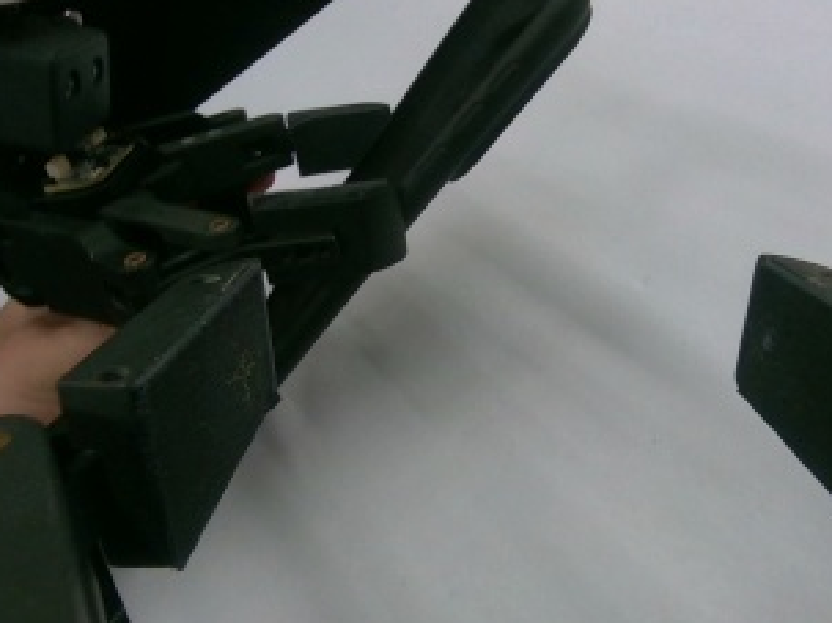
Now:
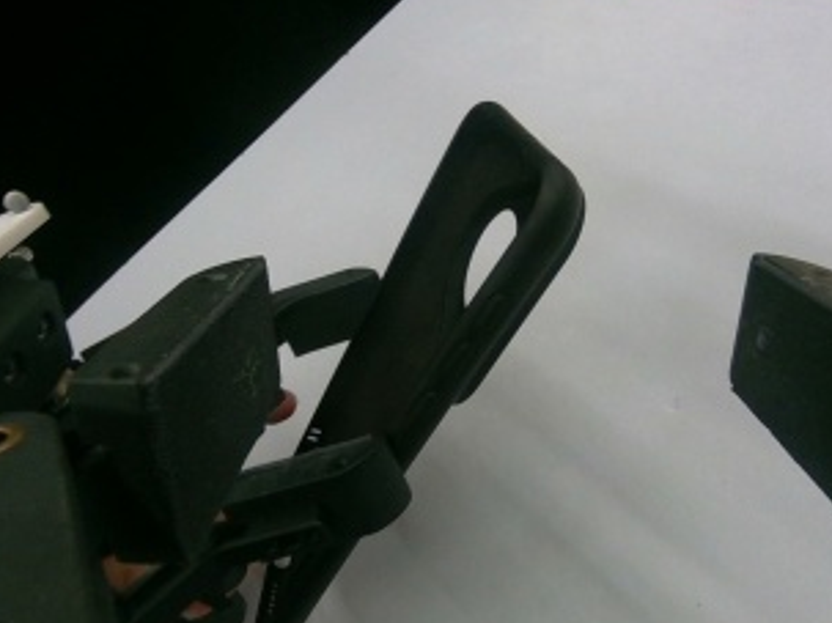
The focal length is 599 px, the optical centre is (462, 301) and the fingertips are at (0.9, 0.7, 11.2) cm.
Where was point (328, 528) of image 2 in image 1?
[339, 250]
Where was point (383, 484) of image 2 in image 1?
[389, 226]
